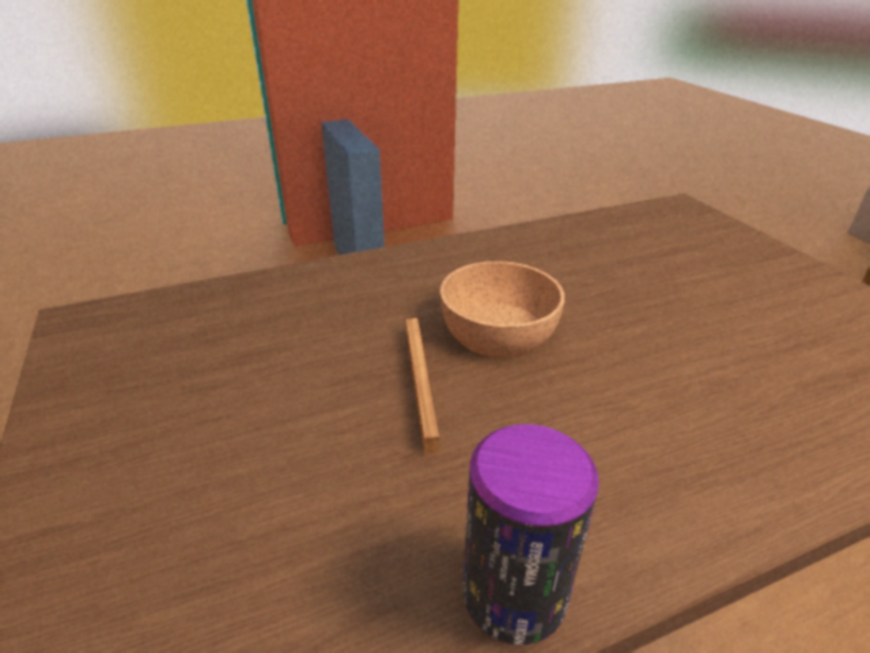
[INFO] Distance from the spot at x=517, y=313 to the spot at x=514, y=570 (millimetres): 359 millimeters
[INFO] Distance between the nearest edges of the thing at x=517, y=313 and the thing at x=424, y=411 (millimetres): 26 millimeters
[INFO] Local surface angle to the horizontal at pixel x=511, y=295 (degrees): 63°
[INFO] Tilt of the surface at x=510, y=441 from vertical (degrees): 90°
